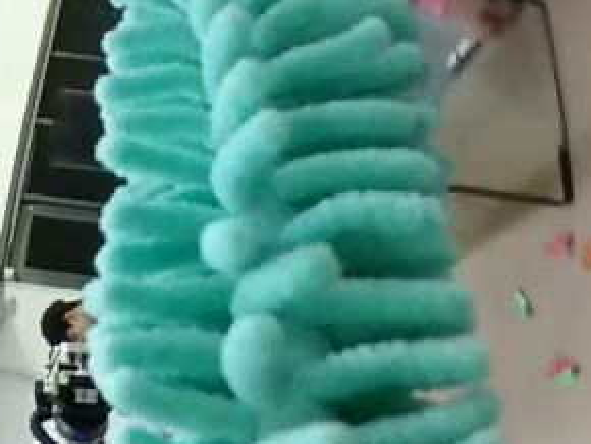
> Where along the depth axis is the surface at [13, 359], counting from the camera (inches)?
200.2 in
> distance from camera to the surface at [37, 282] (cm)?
529.9 cm
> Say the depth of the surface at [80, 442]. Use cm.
98.8 cm
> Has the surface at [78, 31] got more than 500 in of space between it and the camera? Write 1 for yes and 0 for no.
0
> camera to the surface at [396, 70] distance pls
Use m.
0.109 m
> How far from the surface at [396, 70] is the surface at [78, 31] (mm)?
5753 mm
